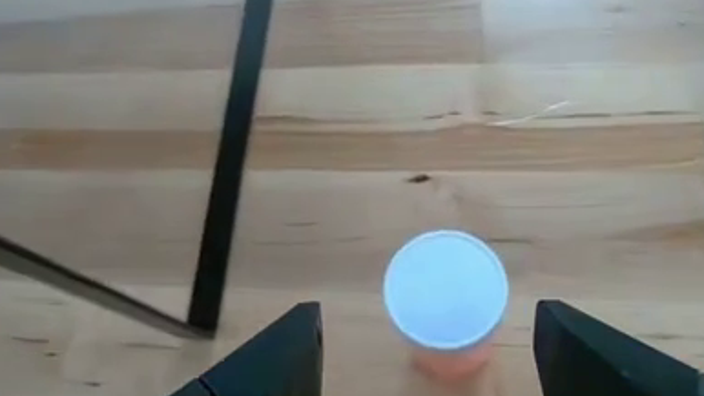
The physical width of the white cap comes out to 2.6 cm.
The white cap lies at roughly 12.5 cm from the camera.
